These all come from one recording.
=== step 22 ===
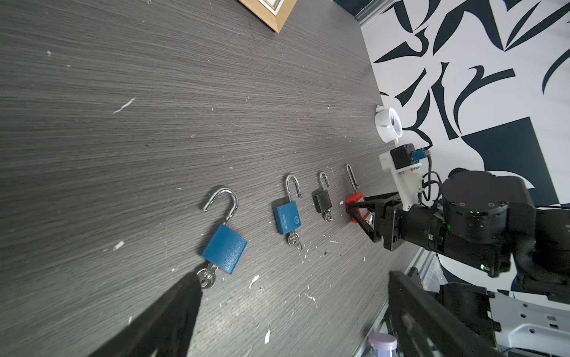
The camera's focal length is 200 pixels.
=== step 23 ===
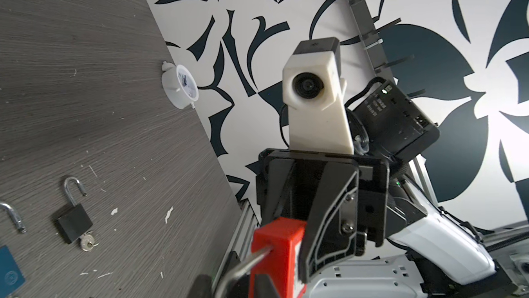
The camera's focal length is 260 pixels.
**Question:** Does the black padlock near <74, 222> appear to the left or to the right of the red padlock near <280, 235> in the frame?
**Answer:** Left.

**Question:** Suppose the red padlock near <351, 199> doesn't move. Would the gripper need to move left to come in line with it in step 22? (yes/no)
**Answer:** No.

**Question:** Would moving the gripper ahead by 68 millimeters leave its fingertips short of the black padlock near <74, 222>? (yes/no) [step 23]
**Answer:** Yes.

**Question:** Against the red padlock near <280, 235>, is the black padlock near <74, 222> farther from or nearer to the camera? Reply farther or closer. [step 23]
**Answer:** Farther.

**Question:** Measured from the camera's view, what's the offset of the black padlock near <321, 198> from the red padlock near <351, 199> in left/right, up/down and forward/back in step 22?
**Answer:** 66 millimeters to the left; 10 millimeters up; 57 millimeters back.

